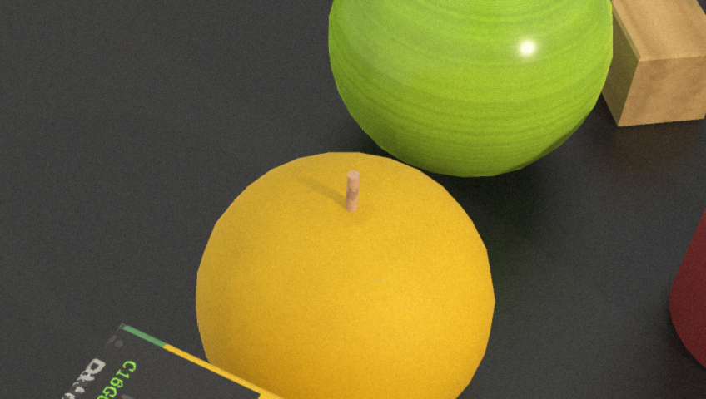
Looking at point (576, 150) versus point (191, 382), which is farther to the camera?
point (576, 150)

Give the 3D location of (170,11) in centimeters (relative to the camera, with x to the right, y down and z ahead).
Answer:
(-6.2, -6.4, 36.9)

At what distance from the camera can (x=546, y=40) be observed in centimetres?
27.3

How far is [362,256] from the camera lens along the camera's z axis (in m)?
0.222

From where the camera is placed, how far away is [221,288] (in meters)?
0.231

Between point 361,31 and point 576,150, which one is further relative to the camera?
point 576,150

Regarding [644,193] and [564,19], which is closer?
[564,19]

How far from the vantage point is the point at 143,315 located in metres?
0.285

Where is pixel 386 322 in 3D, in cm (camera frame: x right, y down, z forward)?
(0.7, 2.5, 22.0)

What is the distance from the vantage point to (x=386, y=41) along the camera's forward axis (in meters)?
0.278

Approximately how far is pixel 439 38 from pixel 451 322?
7.9 cm

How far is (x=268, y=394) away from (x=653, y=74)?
0.186 metres

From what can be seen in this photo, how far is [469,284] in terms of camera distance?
0.232 m

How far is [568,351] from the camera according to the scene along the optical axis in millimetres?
283

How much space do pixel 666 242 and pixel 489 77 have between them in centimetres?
7.9

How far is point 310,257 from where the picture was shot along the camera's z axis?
0.729 feet

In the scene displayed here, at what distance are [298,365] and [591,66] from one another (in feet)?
0.390
